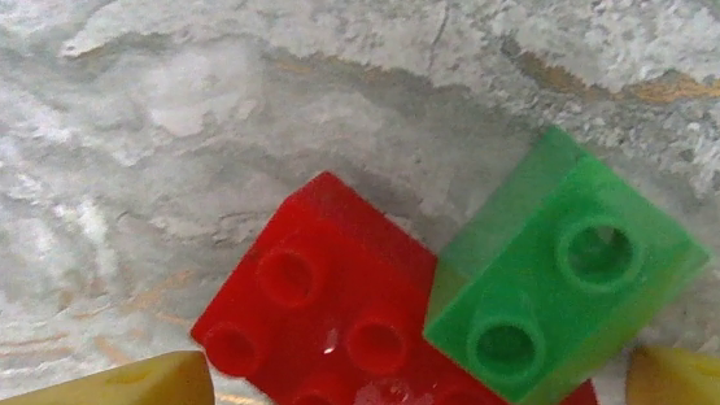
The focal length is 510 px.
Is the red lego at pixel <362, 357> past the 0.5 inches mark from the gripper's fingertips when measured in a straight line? yes
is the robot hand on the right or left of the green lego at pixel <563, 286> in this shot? left
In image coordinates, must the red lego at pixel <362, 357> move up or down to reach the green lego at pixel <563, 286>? up
